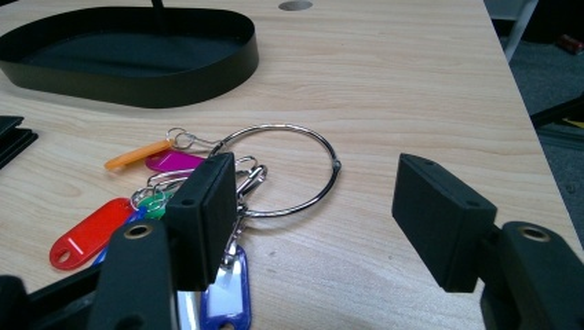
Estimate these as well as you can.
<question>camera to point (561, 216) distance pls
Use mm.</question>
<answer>I'd estimate 156 millimeters.</answer>
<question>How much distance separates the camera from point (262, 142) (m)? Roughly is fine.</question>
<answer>Roughly 0.22 meters.</answer>
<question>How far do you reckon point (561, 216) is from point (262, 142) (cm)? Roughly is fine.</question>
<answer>Approximately 18 centimeters.</answer>
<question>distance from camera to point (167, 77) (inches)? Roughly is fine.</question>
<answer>Around 9 inches.</answer>
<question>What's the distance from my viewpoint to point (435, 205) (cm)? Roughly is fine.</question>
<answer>The depth is 8 centimeters.</answer>
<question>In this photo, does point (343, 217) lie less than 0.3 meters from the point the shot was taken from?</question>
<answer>yes</answer>
